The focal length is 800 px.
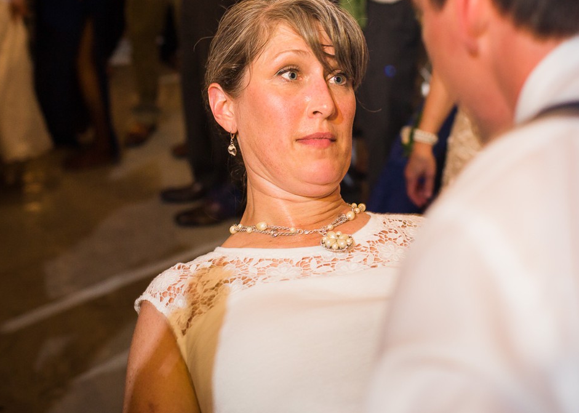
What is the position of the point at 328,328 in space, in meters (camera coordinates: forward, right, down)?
(1.24, 0.06, 0.19)

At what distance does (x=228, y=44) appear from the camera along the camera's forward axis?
4.43 feet

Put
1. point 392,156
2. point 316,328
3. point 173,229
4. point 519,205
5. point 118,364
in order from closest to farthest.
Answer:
point 519,205 → point 316,328 → point 392,156 → point 118,364 → point 173,229

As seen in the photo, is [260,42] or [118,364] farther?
[118,364]

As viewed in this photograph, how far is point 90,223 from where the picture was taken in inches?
121

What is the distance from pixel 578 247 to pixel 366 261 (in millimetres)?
562

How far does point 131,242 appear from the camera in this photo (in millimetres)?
2919

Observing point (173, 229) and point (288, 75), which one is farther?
point (173, 229)

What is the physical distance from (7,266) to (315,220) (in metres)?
1.78

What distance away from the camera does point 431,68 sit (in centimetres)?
205

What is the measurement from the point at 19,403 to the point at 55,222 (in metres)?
0.96

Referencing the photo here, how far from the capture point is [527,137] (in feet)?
2.60

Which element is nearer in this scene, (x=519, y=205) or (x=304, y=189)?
(x=519, y=205)

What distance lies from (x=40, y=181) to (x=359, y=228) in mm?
2345

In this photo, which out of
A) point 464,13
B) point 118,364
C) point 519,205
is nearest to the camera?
point 519,205

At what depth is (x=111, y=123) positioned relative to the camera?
3.39 meters

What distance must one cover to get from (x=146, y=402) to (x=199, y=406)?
0.27 feet

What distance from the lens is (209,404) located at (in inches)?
49.6

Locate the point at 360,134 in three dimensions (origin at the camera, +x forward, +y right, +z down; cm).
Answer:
(178, 16, -16)

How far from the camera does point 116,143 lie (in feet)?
11.2

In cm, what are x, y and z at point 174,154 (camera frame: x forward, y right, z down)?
(358, -52, -24)

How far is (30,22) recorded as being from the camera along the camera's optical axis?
12.7 ft

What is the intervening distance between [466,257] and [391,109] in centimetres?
121
